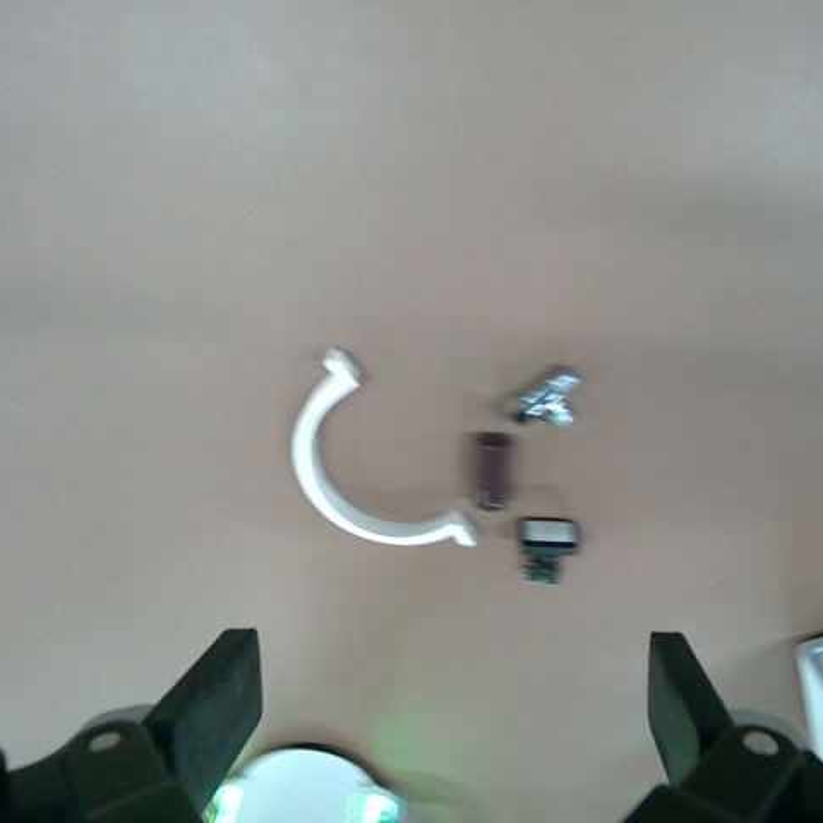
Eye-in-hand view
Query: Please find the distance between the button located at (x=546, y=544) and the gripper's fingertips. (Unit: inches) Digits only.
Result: 16.2
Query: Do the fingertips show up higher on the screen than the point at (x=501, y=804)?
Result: yes
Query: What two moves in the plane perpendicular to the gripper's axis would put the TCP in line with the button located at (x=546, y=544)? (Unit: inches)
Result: 2.1 to the right, 3.2 down
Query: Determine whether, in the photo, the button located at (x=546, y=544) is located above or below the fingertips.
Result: above
